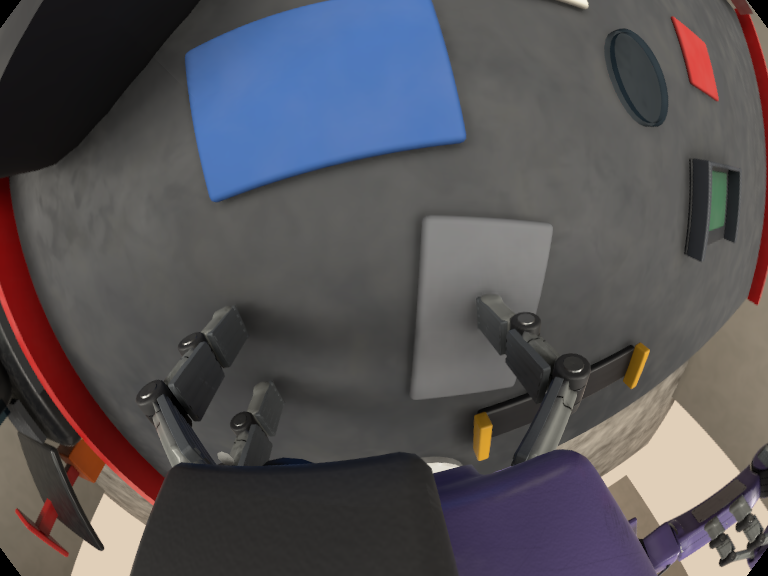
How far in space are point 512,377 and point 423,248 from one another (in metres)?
0.117

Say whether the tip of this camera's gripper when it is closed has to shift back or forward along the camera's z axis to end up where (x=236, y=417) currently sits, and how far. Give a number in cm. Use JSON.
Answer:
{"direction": "back", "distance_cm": 2.3}

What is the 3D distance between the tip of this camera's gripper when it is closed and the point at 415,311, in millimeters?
32

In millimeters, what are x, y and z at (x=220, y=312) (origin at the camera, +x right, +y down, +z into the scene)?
(-84, 13, 127)

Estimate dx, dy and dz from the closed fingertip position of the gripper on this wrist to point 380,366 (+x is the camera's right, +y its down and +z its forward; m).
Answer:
(0.008, 0.021, 0.018)

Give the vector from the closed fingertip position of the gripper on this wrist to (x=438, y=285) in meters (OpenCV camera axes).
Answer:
(0.038, -0.029, -0.008)

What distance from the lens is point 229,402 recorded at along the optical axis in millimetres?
173

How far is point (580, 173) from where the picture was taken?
13.2cm

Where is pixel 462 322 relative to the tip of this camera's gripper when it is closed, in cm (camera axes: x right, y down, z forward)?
(5.5, -0.8, 0.2)

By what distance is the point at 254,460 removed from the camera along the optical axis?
0.358ft

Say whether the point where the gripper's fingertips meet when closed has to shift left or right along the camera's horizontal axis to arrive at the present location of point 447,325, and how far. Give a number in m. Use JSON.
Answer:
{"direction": "right", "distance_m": 0.046}

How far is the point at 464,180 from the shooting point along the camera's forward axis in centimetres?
13.1

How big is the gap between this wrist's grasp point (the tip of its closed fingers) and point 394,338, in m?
0.020

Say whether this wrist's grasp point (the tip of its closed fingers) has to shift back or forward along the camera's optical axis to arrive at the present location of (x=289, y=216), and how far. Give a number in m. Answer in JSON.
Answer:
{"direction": "back", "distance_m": 0.022}

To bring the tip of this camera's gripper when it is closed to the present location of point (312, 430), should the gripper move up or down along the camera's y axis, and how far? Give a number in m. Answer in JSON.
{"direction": "down", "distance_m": 0.080}

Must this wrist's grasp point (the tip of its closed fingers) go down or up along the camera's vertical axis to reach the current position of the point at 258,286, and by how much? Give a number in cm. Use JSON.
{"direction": "up", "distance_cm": 2.9}

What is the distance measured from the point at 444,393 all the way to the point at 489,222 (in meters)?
0.113

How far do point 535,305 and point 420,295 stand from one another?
0.247 ft

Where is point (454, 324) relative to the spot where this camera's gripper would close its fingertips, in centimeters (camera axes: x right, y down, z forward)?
(5.0, -0.7, 0.2)

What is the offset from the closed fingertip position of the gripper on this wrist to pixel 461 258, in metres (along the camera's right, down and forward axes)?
(0.050, -0.043, -0.013)
